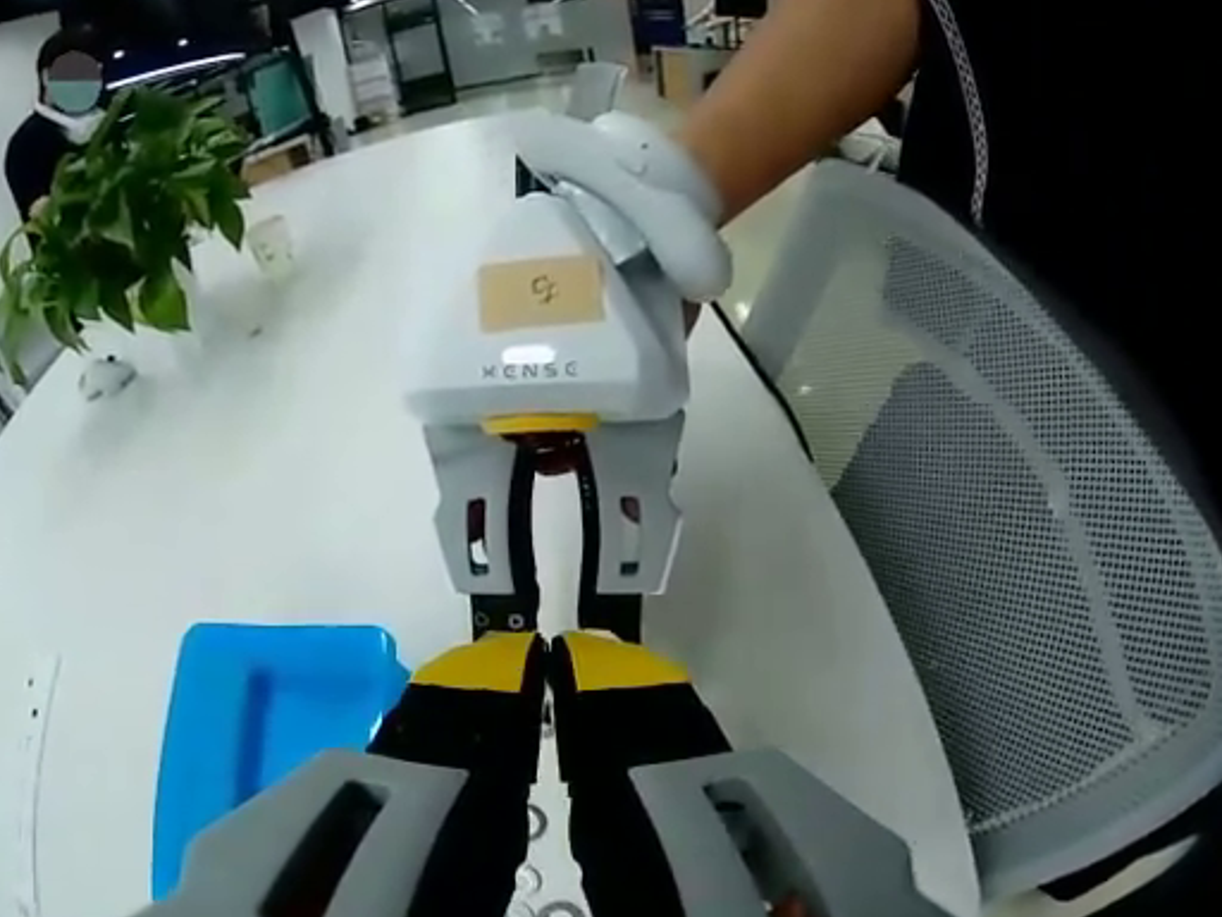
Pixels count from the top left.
Give me a length estimate for the tan label. Report lengths in centimeters.
Around 2.5cm
